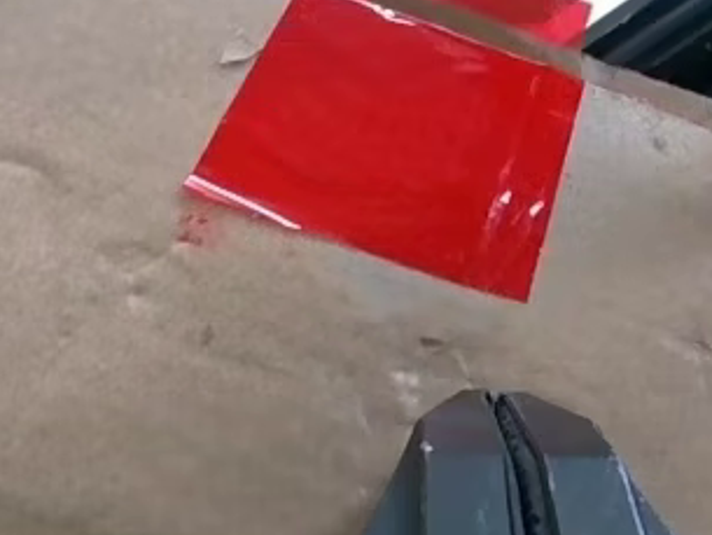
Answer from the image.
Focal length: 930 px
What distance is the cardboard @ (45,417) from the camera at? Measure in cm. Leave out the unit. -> 9.7
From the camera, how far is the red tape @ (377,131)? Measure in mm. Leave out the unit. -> 126
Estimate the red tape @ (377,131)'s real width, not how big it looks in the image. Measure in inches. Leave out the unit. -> 1.8
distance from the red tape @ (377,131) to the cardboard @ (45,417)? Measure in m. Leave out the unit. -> 0.058
